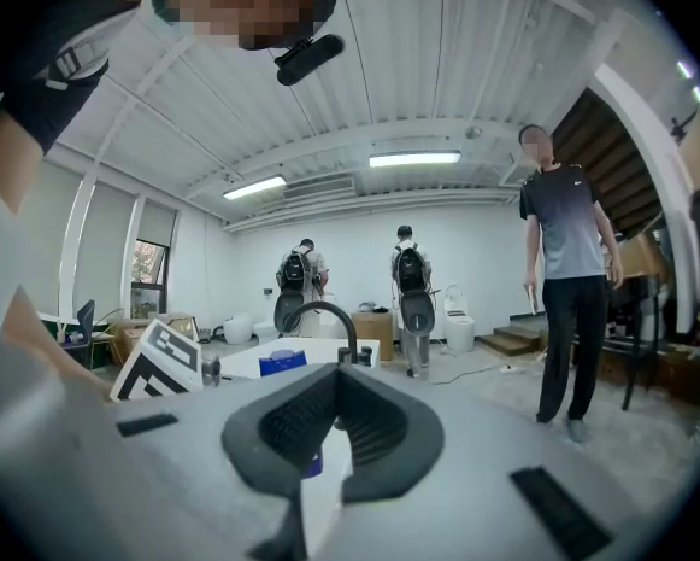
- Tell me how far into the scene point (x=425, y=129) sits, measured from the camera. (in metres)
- Approx. 1.565 metres
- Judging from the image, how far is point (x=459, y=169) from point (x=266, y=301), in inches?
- Approx. 164.8 inches
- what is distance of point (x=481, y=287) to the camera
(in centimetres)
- Approx. 262.0 centimetres
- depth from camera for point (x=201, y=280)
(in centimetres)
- Approx. 290.8 centimetres
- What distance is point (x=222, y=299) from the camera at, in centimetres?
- Approx. 335.2 centimetres
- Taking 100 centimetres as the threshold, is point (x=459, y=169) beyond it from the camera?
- Yep
